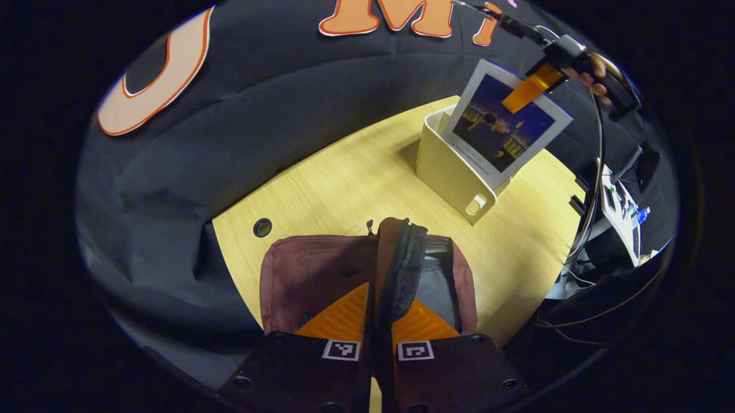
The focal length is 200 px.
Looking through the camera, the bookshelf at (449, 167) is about 0.40 metres away.
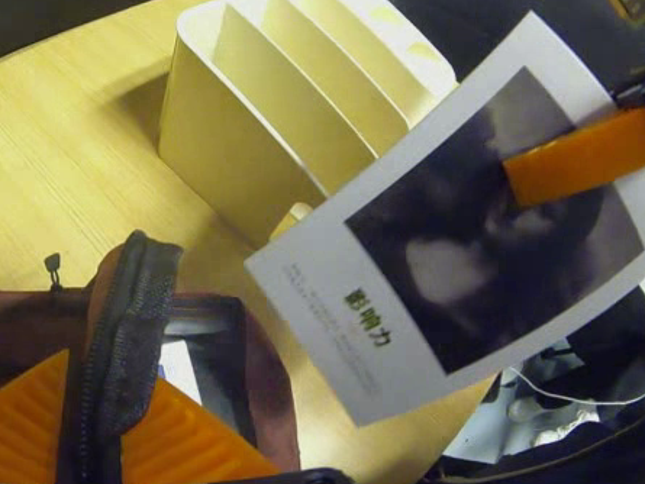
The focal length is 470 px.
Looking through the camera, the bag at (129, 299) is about 0.12 metres away.
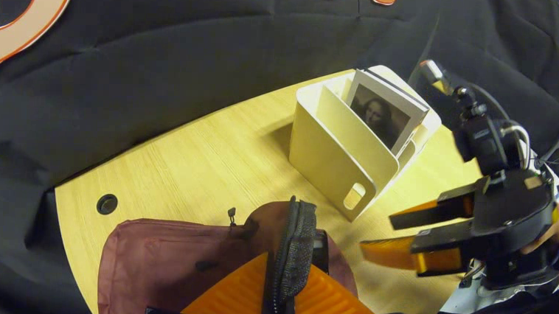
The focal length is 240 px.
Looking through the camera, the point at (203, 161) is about 0.52 metres away.
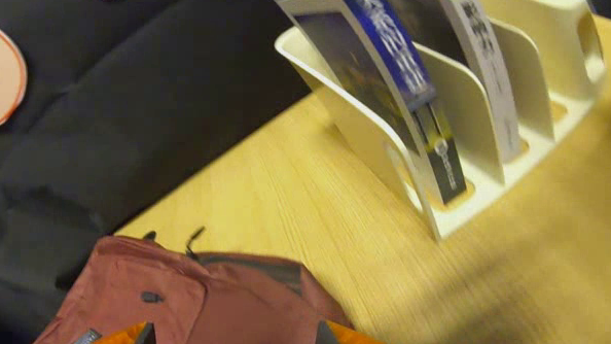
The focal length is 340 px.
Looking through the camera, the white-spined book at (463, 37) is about 0.24 metres away.
